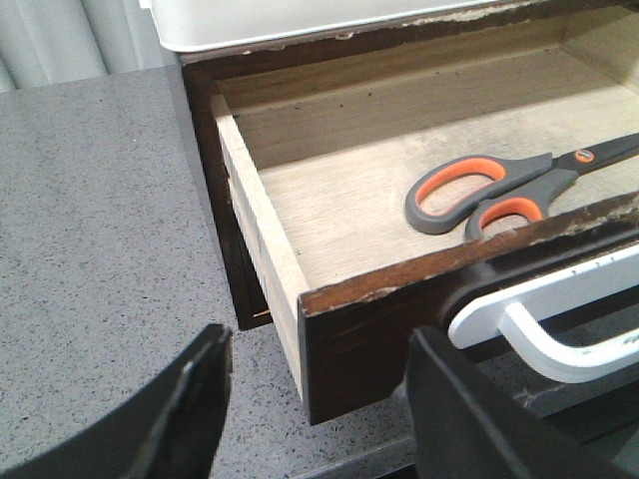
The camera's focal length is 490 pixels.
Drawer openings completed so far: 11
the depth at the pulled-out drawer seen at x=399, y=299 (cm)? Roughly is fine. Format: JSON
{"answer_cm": 16}
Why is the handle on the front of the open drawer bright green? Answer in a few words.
It's white, not green.
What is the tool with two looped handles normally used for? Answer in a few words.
Cutting things like paper.
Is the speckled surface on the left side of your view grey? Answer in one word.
Yes
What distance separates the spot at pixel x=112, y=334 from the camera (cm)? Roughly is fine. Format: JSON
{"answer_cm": 37}
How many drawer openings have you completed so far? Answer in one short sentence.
I have completed 11 drawer openings so far.
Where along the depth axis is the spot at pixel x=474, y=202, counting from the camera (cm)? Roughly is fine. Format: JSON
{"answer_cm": 28}
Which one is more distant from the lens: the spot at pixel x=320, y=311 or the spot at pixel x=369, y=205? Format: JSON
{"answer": "spot at pixel x=369, y=205"}
